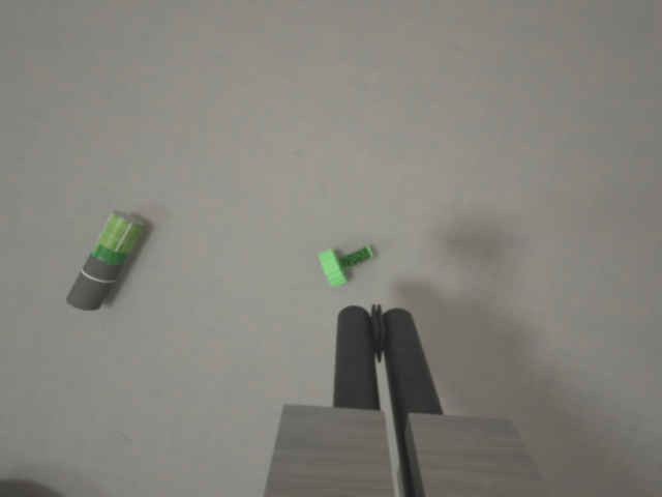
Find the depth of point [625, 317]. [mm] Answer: around 203 mm
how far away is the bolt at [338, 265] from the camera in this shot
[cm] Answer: around 20.1 cm
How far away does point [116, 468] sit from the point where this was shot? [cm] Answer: around 23.7 cm
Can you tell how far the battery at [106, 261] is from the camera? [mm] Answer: around 214 mm
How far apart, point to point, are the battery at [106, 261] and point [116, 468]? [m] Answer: around 0.158 m
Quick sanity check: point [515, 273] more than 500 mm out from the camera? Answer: no
